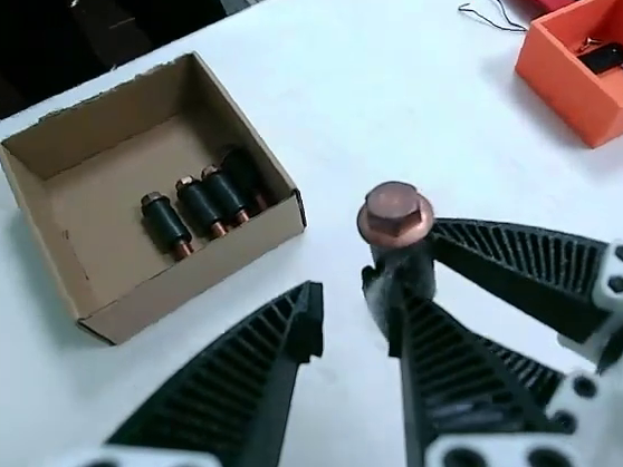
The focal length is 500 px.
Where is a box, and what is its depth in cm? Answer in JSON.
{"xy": [70, 187], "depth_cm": 40.1}
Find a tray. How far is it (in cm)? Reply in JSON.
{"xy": [573, 83], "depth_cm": 39.0}
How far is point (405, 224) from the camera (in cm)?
13.6
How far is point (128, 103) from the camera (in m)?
0.387
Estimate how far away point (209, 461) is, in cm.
7.3
